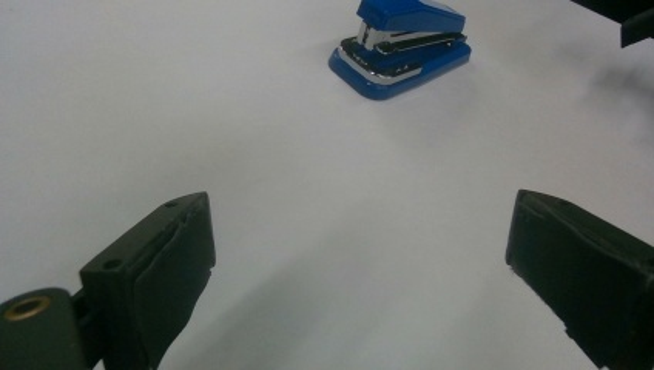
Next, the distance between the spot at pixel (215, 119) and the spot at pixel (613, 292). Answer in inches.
7.3 in
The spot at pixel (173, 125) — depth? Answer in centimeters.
18.4 cm
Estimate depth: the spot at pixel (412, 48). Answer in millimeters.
247 mm
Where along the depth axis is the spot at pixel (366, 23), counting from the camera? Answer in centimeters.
21.9 cm
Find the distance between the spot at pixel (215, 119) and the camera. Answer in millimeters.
194 mm
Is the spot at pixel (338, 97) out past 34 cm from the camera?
nope
